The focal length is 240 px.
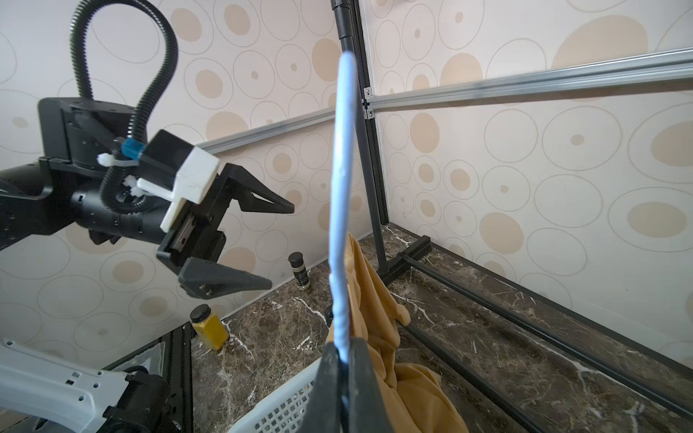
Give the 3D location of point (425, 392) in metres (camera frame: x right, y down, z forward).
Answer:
(0.100, 0.206, 0.301)

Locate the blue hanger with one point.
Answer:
[339, 188]

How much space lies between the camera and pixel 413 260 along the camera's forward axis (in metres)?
0.681

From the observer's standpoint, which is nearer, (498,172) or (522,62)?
(522,62)

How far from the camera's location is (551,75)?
0.389 metres

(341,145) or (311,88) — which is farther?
(311,88)

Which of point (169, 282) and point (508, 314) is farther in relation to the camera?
point (169, 282)

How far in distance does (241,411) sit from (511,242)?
0.683 m

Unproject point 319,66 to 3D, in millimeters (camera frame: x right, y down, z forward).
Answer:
(-77, -406, 712)

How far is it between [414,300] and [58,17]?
2.927ft

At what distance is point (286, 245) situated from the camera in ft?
2.650

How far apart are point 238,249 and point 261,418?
1.498 ft

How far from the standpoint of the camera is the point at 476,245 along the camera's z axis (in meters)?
0.678

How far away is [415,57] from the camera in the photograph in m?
0.611

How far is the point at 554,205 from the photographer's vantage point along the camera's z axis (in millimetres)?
485

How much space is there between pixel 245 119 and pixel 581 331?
864 millimetres

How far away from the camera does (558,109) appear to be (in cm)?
42.2

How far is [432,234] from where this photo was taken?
80.6cm
